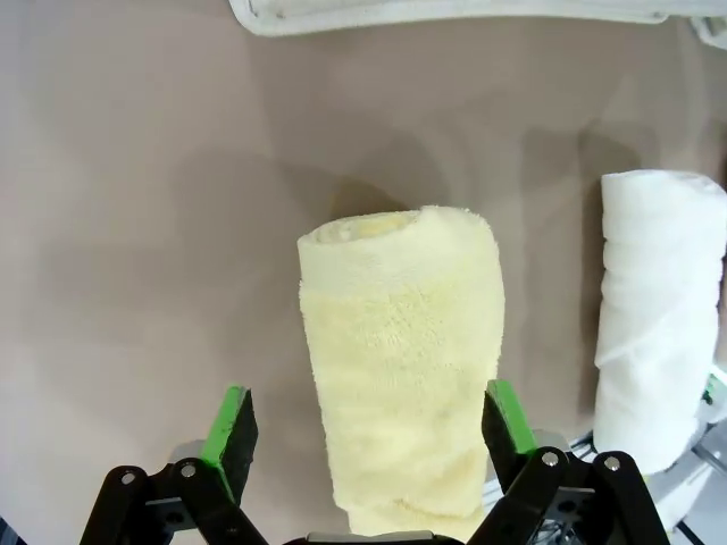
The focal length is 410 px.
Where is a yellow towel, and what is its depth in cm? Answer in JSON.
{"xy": [402, 295], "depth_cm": 14.4}
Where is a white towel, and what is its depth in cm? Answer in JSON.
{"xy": [665, 218], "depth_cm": 16.8}
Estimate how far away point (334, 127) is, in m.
0.173
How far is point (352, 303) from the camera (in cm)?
14.6
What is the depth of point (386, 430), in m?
0.163
